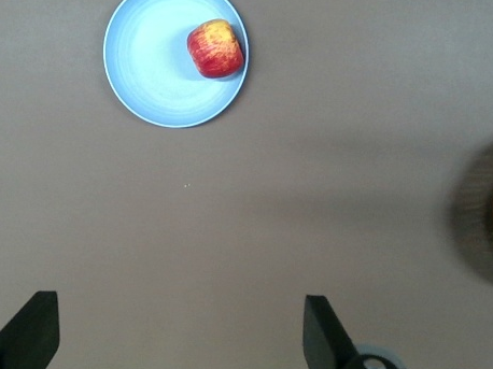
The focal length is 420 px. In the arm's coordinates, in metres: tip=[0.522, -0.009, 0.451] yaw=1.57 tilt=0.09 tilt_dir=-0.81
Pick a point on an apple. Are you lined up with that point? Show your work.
Apple: pixel (215, 47)
Spot straight below the gripper: (220, 158)
Gap right in the picture ≈ -0.001 m
Gap up in the picture ≈ 0.149 m
Picture right, in the arm's axes = (cos(yaw), sin(yaw)) = (cos(1.57), sin(1.57)) = (0.001, 1.000)
Picture up, in the arm's axes = (-sin(yaw), cos(yaw)) = (-1.000, 0.001)
Move = gap right · picture right + gap up · picture up = -0.001 · (0.001, 1.000) + 0.149 · (-1.000, 0.001) = (-0.149, -0.001) m
New position = tip + move = (0.522, -0.009) + (-0.149, -0.001) = (0.373, -0.010) m
Distance to move = √((-0.149)² + (-0.001)²) = 0.149 m
Lined up (within 0.02 m)? 0.149 ≥ 0.02, so no
